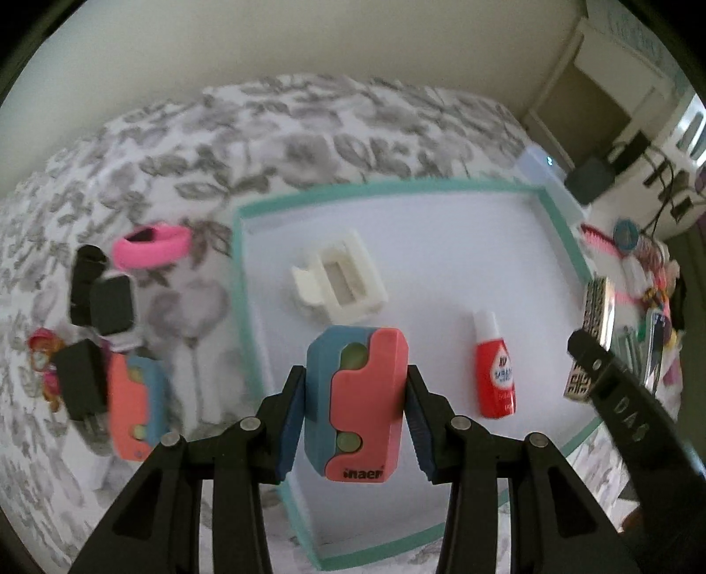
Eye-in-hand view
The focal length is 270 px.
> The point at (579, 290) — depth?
about 8.2 in
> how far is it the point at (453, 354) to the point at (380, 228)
about 4.2 in
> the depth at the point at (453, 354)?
about 6.9 in
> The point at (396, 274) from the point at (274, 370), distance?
about 4.1 in
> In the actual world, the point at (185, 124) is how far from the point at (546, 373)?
about 18.2 in
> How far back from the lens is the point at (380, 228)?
about 7.8 in
